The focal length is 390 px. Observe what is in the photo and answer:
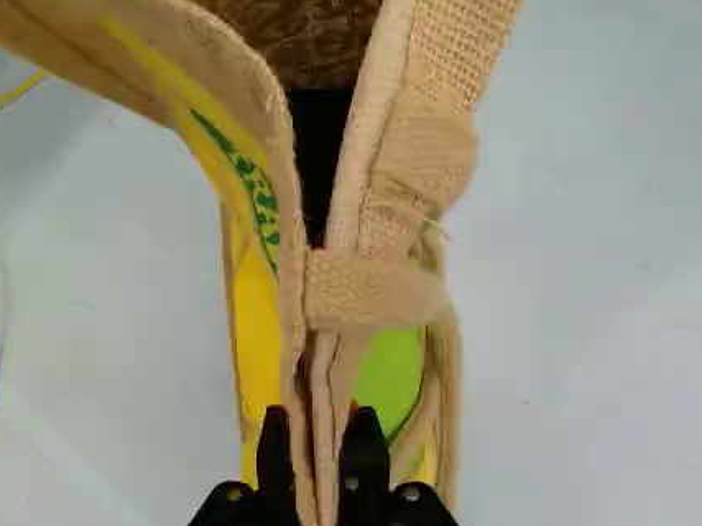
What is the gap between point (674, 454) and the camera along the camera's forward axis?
0.802 m

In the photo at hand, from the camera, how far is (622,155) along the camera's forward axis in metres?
0.848

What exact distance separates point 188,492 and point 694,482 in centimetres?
107.0

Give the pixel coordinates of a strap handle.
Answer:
[462,25]

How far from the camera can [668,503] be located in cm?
79.2

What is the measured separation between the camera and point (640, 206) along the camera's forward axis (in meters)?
0.842

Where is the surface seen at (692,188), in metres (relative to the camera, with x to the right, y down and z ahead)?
(0.673, -0.142, 0.849)

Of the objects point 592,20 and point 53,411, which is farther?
point 592,20

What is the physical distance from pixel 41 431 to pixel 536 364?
1.055m

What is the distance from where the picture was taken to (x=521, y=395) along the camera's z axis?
0.801 meters

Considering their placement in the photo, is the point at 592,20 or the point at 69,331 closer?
the point at 69,331

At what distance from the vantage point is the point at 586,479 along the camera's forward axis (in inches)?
31.14

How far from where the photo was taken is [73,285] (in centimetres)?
77.5

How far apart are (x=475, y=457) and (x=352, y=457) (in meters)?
0.779

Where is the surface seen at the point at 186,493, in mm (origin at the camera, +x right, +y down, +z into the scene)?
(-351, 491, 749)

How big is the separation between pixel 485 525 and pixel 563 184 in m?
0.714

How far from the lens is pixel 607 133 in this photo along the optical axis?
0.850 meters
